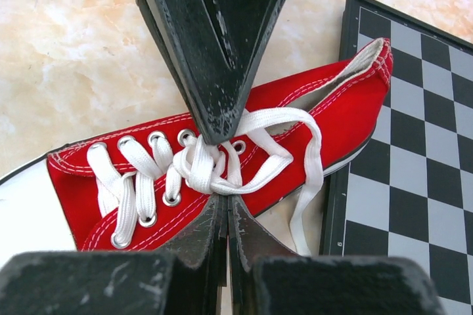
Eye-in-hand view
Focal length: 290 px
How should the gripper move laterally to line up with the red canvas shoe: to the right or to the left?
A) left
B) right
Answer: A
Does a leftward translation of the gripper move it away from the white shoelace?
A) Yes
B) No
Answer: B
